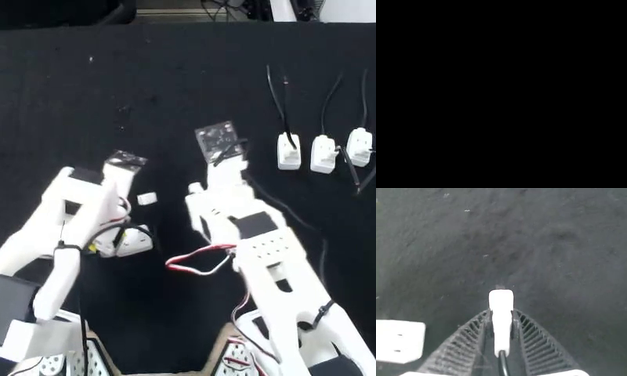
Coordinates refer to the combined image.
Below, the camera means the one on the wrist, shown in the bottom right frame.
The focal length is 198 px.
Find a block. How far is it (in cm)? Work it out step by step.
Location: (397, 340)
Opposite edges: (400, 320), (400, 363)
Size in pixels = 363 − 320 = 43 px
Real size ≈ 3.6 cm
Depth = focal length × real size ÷ size in pixels = 198 × 3.6 ÷ 43 = 16.6 cm
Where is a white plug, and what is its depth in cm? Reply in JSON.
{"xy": [501, 306], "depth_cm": 12.5}
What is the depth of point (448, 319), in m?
0.173
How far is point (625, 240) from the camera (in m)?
0.172
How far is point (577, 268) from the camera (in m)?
0.171
